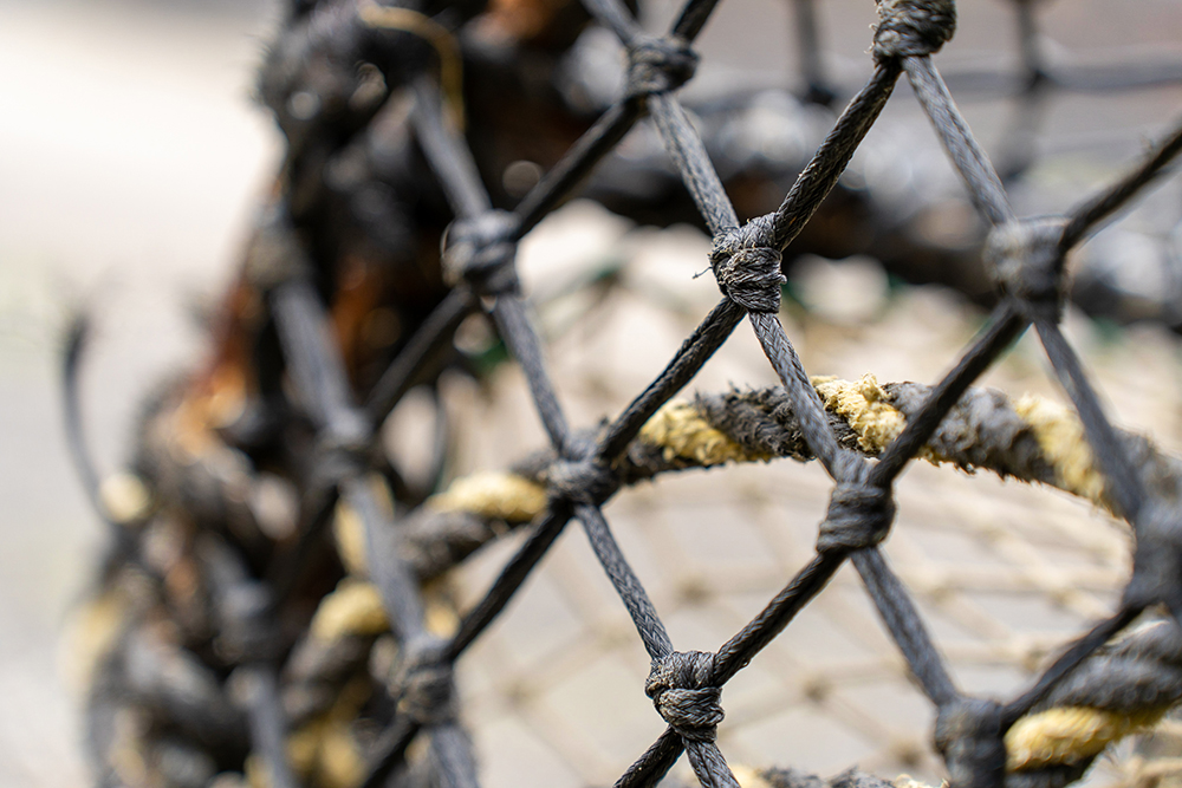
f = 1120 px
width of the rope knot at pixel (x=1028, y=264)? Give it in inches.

0.5 in.

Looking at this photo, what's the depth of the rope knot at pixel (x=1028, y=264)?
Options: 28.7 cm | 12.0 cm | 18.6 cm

18.6 cm

